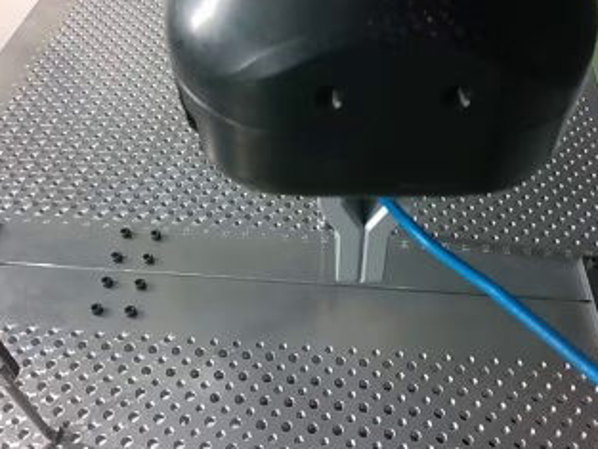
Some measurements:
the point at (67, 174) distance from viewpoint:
64cm
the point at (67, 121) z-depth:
70cm
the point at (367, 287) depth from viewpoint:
54cm
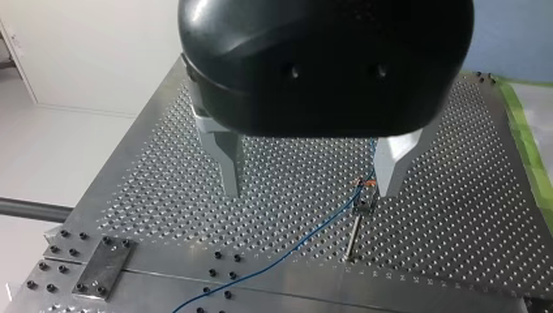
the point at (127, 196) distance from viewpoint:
68cm
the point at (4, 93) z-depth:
209cm
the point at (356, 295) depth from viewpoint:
56cm
